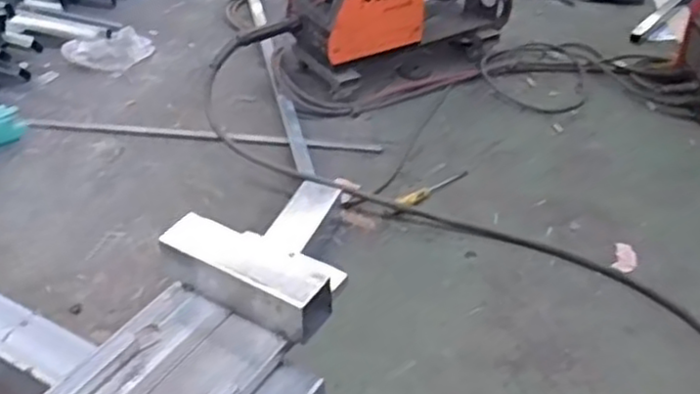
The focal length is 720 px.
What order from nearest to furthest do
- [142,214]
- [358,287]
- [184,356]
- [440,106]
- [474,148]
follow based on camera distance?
1. [184,356]
2. [358,287]
3. [142,214]
4. [474,148]
5. [440,106]

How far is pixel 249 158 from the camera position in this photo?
1.44 metres

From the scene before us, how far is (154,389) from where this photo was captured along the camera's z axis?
750 mm

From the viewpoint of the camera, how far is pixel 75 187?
4.717 ft

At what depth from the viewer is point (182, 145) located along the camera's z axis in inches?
60.45

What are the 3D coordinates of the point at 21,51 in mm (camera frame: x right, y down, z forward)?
(-806, -357, 1709)

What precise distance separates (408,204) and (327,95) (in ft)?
1.27

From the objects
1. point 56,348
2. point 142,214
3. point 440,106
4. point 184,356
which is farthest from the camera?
point 440,106

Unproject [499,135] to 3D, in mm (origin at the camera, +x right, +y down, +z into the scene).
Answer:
(319, -134, 1562)

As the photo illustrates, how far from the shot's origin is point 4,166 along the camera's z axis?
149.6cm

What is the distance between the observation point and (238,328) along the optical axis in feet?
2.71

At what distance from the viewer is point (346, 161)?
5.043ft

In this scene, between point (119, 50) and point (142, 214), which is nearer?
point (142, 214)

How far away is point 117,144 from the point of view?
61.07 inches

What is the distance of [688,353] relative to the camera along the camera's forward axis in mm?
1177

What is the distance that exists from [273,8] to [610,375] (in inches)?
53.73

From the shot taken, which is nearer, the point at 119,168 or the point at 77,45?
the point at 119,168

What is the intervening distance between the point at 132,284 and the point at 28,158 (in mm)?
469

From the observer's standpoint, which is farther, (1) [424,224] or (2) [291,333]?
(1) [424,224]

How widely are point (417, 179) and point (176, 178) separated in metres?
0.49

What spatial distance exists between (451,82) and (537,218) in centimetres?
46.3

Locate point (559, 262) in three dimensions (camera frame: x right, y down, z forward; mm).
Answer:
(372, 114, 1320)

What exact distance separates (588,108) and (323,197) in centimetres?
68.9
